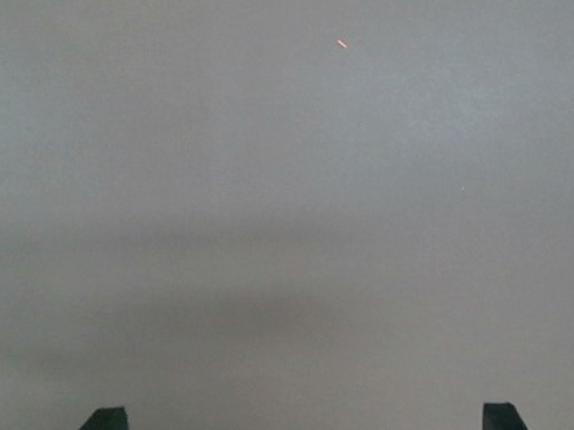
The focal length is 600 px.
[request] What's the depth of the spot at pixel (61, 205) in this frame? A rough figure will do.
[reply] about 26 in
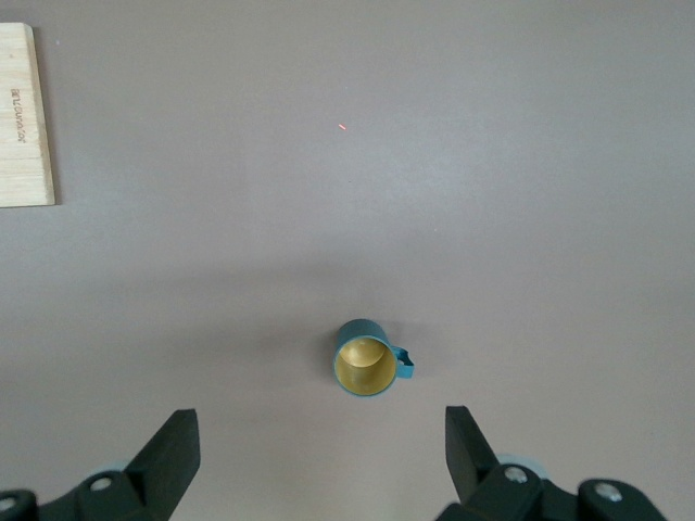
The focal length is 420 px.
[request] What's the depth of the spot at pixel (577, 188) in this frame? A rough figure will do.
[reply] about 23 in
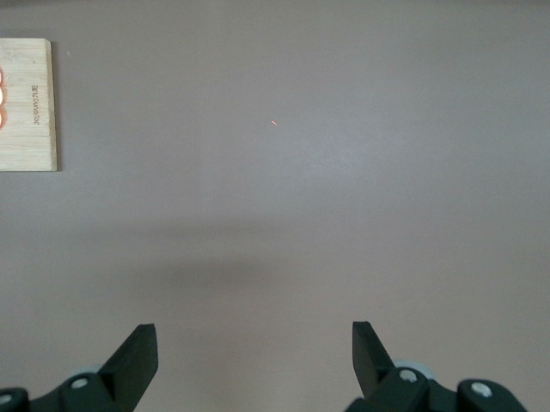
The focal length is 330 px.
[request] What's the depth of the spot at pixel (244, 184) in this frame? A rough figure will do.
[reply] about 25 in
